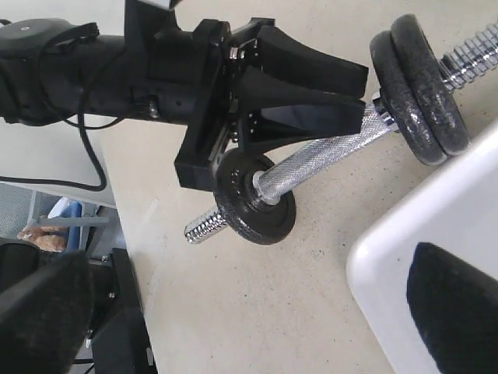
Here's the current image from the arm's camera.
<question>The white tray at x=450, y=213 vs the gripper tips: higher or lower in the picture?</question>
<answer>The white tray at x=450, y=213 is higher in the picture.</answer>
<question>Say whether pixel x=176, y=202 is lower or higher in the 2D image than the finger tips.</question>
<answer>In the 2D image, pixel x=176, y=202 appears higher than the finger tips.</answer>
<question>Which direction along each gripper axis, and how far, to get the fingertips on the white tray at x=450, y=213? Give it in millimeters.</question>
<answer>Using the gripper's own axes, the move from the fingertips to the white tray at x=450, y=213 is 134 mm right, 43 mm down and 128 mm forward.</answer>
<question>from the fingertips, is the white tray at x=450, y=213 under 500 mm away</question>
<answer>Yes</answer>
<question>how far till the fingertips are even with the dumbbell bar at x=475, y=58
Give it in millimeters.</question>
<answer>For the fingertips to be even with the dumbbell bar at x=475, y=58, the arm must advance 109 mm.</answer>
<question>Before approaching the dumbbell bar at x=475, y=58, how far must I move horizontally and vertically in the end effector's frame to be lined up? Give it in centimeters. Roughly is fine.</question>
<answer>The in-plane displacement from the gripper axis to the dumbbell bar at x=475, y=58 amounts to 12 cm right and 6 cm up.</answer>
